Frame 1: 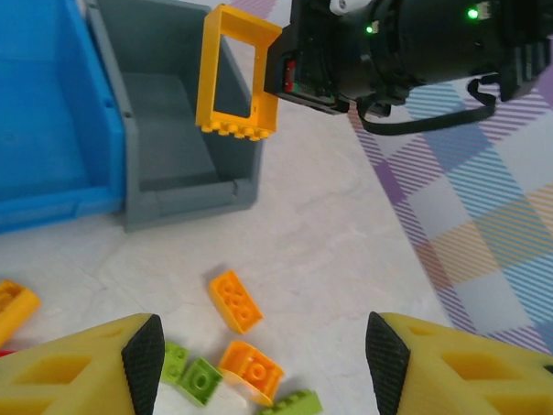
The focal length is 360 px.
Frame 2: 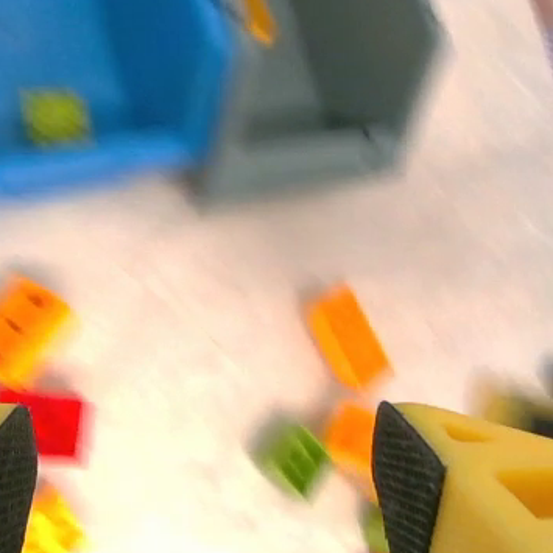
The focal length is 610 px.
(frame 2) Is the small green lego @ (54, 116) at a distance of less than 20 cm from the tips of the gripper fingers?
No
